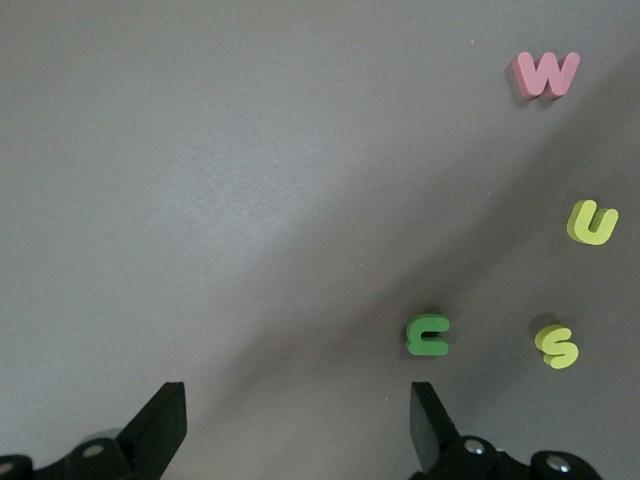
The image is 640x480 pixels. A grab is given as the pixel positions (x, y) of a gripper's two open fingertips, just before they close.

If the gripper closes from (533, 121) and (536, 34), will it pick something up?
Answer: Yes

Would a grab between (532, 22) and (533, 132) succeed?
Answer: Yes

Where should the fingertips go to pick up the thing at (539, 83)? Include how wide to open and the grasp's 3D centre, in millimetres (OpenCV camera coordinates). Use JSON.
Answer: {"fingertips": [[541, 119], [544, 37]], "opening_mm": 46, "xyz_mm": [126, -95, 221]}

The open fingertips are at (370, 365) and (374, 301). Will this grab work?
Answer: No

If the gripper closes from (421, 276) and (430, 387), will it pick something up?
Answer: Yes

